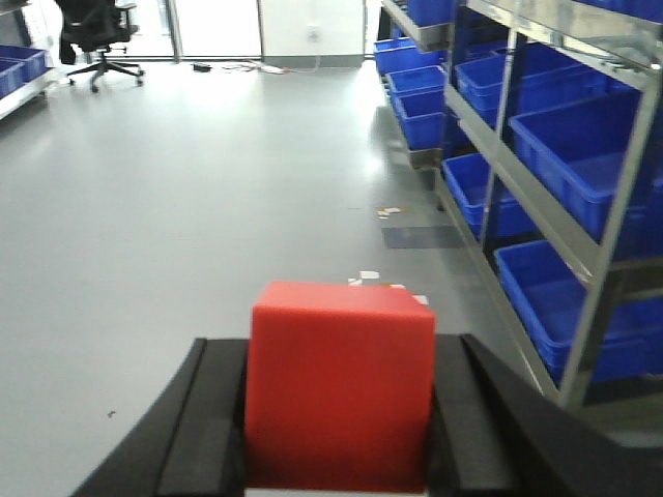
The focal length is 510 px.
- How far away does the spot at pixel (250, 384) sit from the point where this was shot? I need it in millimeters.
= 90
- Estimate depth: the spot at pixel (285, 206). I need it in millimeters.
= 2341
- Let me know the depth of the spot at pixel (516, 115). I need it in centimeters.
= 142.4
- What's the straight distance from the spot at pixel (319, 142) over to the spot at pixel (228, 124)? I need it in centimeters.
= 69.5
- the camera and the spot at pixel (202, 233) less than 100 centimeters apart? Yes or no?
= no
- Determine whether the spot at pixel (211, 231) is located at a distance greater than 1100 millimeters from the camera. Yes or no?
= yes
